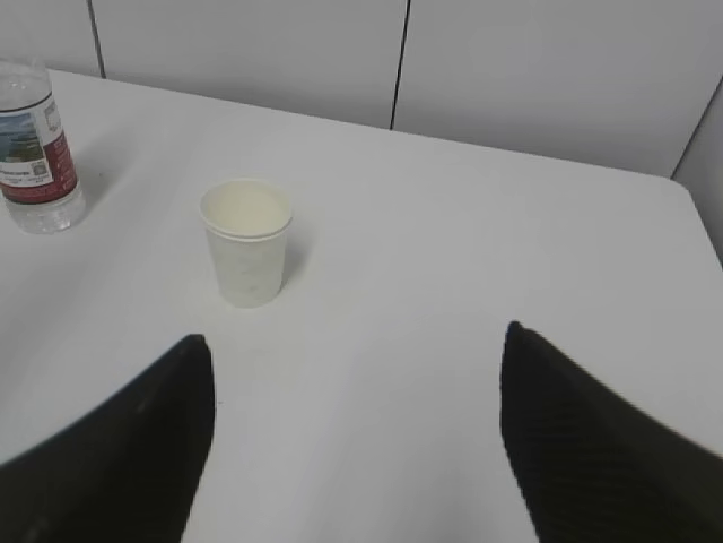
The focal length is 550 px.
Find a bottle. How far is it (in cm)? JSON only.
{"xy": [35, 153], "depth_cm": 46.4}
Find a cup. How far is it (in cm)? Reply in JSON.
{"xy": [246, 242], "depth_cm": 41.3}
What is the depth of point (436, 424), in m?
0.41
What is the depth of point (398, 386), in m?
0.43
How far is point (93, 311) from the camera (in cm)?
45.8
